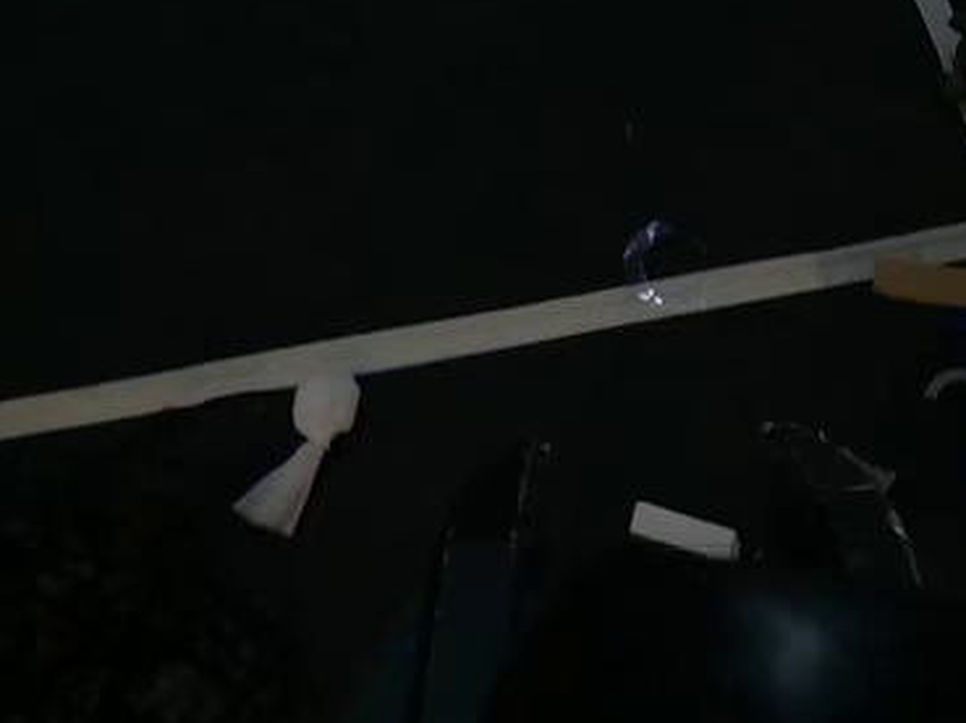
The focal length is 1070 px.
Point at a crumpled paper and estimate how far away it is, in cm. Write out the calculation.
Pixel: (299, 454)
Edges: (261, 525), (342, 373)
Apparent size = sqrt((342 - 261)**2 + (525 - 373)**2) = 172 px
Actual size ~ 13.0 cm
Depth = focal length * actual size / apparent size = 1070 * 13.0 / 172 = 80.9 cm
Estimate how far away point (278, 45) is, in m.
1.02
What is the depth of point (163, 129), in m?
0.99
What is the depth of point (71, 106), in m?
1.01
